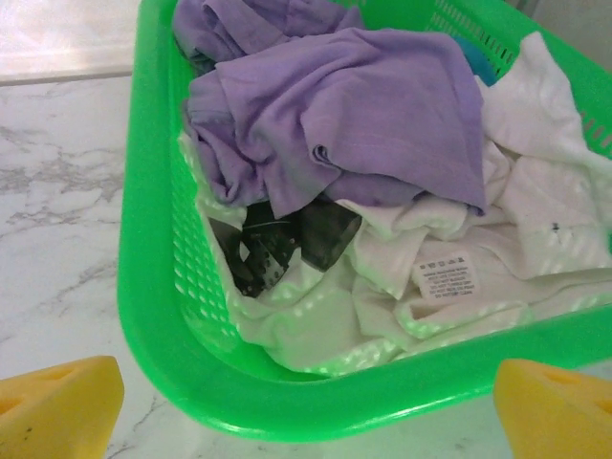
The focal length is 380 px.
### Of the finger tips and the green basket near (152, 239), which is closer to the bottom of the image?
the finger tips

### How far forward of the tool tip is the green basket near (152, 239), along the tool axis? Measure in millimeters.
approximately 64 mm

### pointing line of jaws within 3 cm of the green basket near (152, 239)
no

